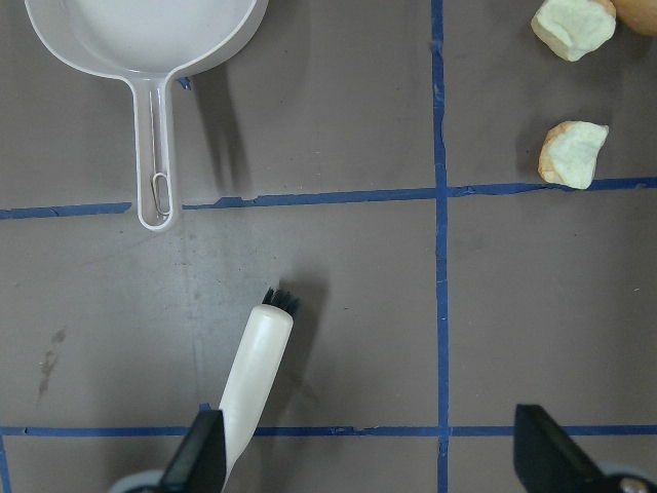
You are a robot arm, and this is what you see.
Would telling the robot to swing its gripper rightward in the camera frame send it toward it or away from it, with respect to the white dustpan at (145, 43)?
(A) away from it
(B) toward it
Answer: (A) away from it
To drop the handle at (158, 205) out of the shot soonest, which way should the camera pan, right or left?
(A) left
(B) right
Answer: (B) right
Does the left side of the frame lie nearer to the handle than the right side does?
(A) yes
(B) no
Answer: (A) yes
